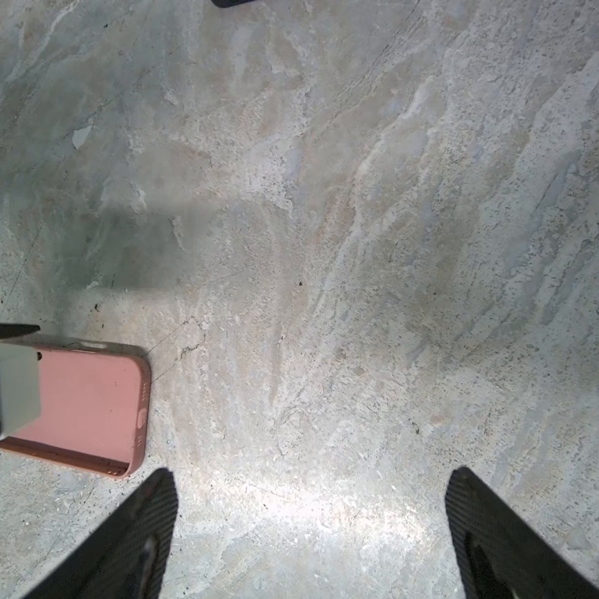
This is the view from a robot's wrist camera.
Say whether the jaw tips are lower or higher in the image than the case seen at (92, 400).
Lower.
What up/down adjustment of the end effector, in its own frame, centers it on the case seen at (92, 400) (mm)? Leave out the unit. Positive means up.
-83
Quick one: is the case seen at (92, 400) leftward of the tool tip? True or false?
True.
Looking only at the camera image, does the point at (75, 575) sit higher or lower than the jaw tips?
Lower.
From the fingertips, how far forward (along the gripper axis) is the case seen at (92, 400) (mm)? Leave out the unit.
122
